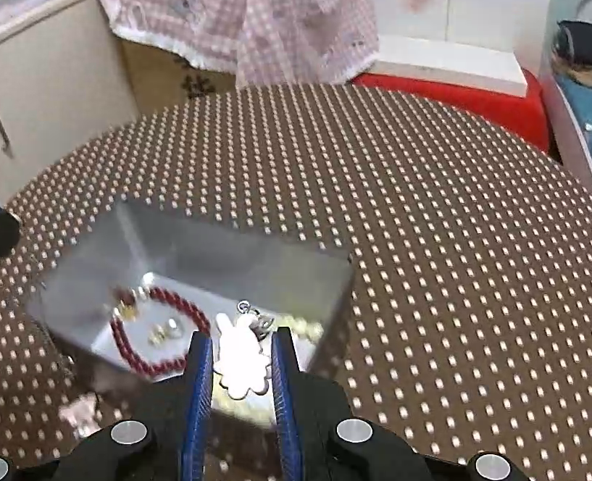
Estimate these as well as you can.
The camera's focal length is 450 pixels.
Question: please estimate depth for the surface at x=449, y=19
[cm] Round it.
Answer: 146 centimeters

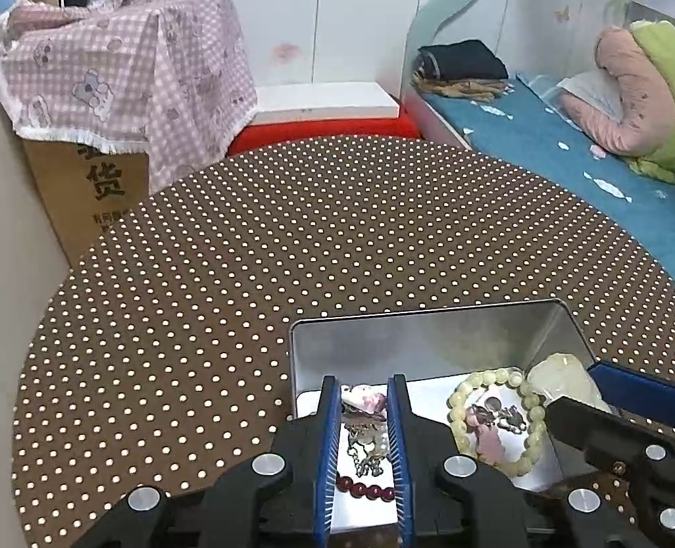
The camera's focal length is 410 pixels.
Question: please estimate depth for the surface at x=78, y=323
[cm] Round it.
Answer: 26 centimeters

